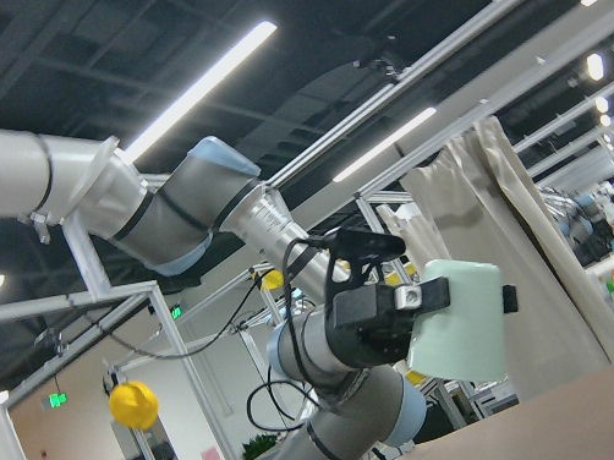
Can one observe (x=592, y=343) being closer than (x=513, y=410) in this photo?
No

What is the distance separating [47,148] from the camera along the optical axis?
87.9cm

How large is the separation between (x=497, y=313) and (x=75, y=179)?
0.71 metres

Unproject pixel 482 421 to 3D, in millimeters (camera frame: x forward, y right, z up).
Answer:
(1493, 473, -517)

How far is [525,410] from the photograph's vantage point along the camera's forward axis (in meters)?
1.36

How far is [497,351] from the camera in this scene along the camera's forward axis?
0.42 metres

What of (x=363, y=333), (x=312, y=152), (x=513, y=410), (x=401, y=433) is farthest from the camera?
(x=312, y=152)

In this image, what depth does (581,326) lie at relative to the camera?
1.79 meters

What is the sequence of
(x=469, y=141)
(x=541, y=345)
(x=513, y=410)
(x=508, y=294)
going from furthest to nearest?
(x=469, y=141), (x=541, y=345), (x=513, y=410), (x=508, y=294)

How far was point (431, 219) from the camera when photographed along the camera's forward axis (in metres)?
2.15

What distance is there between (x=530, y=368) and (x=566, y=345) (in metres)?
0.17

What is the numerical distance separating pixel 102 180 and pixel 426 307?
661 mm

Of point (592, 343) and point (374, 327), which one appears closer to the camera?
point (374, 327)

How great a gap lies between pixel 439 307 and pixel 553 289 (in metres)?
1.60

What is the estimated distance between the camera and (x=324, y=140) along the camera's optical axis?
168.2 centimetres

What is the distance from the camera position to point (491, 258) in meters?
2.02

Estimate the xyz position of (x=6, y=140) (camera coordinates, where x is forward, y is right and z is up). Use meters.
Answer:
(0.833, -0.428, 0.128)

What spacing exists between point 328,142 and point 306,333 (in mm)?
1168

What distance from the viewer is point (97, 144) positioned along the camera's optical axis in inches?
38.59

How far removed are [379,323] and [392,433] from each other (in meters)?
0.23

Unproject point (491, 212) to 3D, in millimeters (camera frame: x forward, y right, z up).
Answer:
(1964, 648, 63)

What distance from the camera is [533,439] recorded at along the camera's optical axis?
110.3 cm

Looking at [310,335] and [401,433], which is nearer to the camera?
[310,335]
